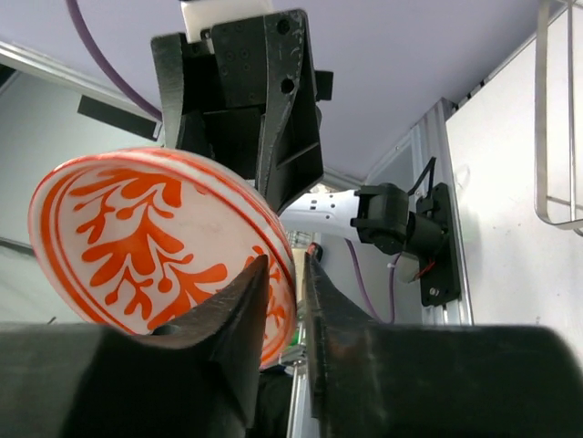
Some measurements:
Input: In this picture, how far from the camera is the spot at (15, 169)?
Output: About 88.1 in
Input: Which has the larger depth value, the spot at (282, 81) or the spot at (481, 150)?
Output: The spot at (481, 150)
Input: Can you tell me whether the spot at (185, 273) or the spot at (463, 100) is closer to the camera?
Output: The spot at (185, 273)
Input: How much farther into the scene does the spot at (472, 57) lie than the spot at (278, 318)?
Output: About 17.6 in
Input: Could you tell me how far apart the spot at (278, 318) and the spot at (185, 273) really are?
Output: About 2.4 in
